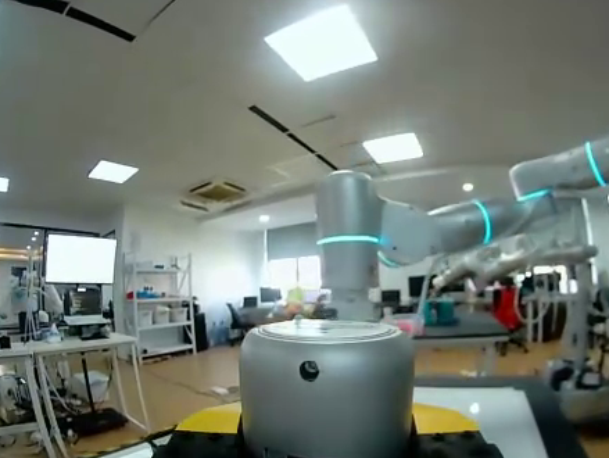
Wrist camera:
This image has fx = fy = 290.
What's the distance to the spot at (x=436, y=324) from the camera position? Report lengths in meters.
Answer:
1.712
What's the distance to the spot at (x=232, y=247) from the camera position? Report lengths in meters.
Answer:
6.228
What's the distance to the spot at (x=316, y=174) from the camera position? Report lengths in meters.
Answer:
4.148
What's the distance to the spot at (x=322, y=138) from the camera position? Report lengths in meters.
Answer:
3.130
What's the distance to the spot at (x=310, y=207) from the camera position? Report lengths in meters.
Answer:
5.165
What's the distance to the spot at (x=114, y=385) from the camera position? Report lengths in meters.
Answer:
2.424
